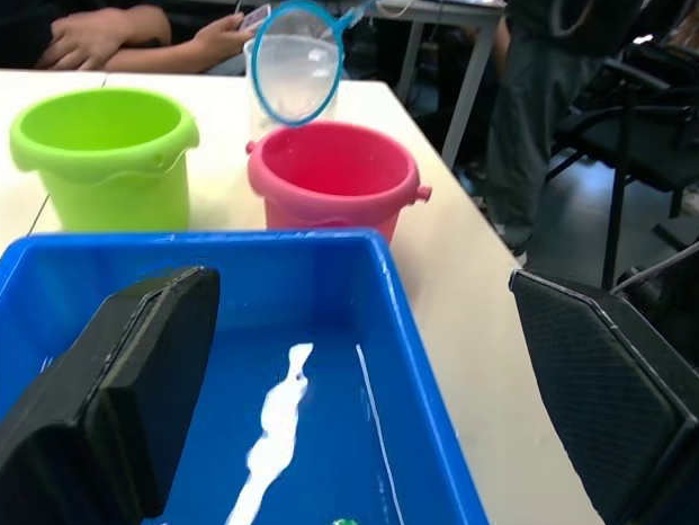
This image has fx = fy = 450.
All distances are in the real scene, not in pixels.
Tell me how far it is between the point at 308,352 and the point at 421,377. The real-world distance between the point at 308,352 and the point at 421,377 is approximately 3.7 inches.
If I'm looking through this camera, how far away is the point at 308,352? Along the camera's viewing axis, the point at 308,352 is 9.9 inches out.
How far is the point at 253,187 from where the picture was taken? From the viewpoint of this photo, the point at 253,187 is 10.5 inches away.
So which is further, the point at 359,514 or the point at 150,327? Checking the point at 359,514 against the point at 150,327, the farther from the camera turns out to be the point at 359,514.
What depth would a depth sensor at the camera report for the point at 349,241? From where the picture was taken, the point at 349,241 is about 9.4 inches away.
